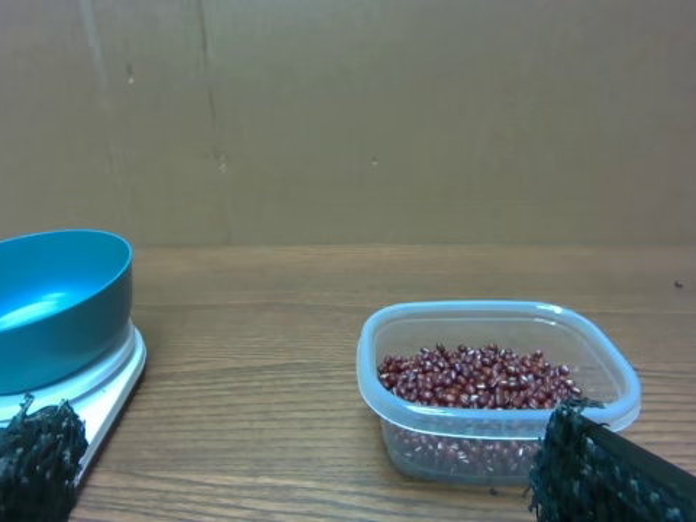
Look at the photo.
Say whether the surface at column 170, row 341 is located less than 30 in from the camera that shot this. yes
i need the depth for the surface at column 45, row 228 approximately 25.0 in
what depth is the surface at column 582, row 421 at approximately 3.4 in
